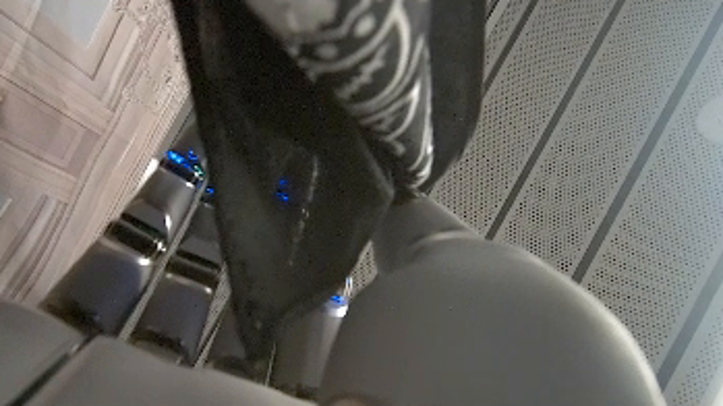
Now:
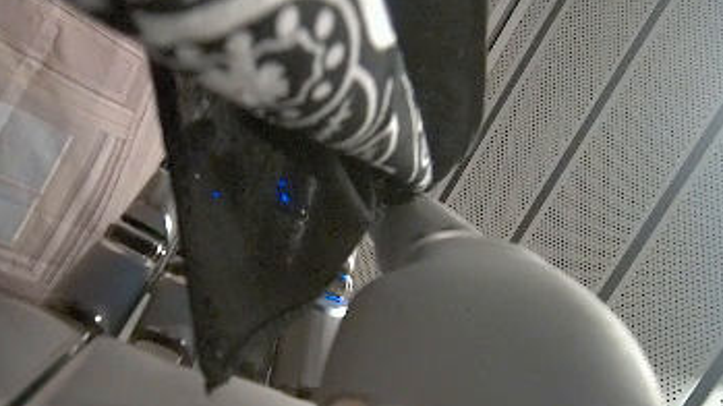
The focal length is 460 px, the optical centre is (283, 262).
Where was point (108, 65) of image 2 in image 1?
[52, 132]
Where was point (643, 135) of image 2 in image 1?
[558, 209]
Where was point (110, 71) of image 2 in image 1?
[54, 138]
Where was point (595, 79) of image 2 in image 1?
[515, 159]
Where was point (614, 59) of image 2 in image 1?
[530, 142]
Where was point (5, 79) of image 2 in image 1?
out of view
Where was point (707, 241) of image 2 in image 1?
[619, 305]
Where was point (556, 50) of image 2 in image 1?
[481, 133]
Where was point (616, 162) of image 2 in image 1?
[537, 233]
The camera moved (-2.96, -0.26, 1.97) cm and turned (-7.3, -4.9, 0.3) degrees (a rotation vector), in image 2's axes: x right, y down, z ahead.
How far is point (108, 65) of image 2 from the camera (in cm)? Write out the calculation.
Same point in image 1: (52, 132)
Lens distortion: small, but non-square pixels can throw off triangulation
Depth by eye ~ 53.5 cm
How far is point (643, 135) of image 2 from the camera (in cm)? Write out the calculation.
Same point in image 1: (558, 209)
Lens distortion: small, but non-square pixels can throw off triangulation
Depth by eye ~ 94.1 cm
